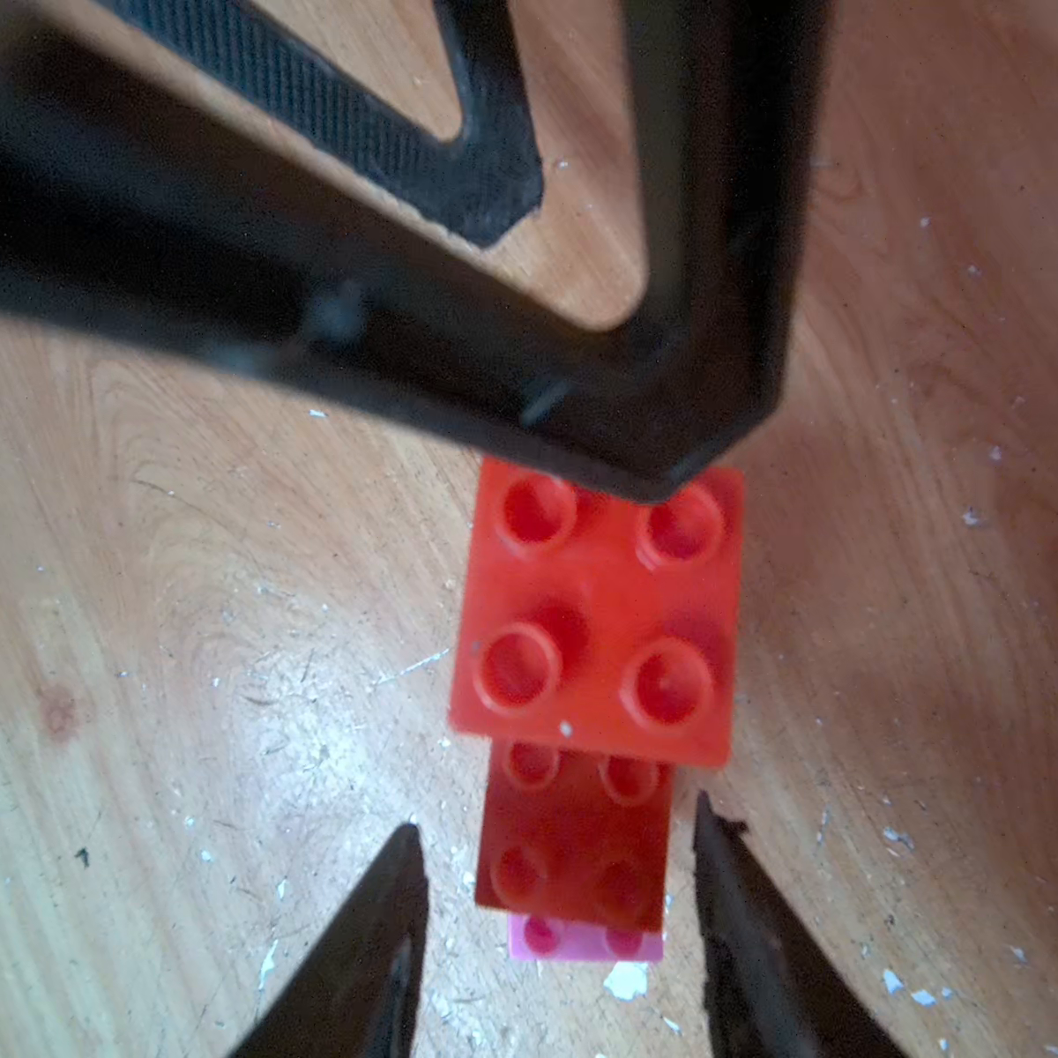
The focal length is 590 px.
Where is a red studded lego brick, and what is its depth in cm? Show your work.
Pixel: (599, 611)
Edge pixels: (464, 602), (737, 619)
Span in the image = sqrt((737 - 464)^2 + (619 - 602)^2) = 274 px
True span: about 3.5 cm
Distance from the camera = focal length * true span / span in the image = 590 * 3.5 / 274 = 7.5 cm
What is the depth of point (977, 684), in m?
0.156
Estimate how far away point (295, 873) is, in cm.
16.5
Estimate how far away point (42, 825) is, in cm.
17.1
